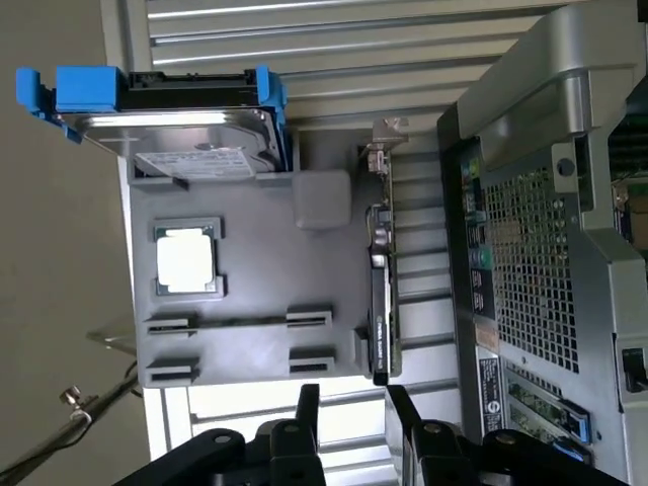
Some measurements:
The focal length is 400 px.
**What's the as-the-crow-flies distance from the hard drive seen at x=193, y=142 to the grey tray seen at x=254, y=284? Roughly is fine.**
0.14 m

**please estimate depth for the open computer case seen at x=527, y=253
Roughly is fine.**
0.24 m

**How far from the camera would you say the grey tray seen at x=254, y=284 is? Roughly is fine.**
0.33 m

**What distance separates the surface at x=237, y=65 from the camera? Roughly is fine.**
0.34 m

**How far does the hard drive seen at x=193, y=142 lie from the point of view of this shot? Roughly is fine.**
0.21 m

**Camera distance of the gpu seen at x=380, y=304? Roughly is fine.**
0.26 m

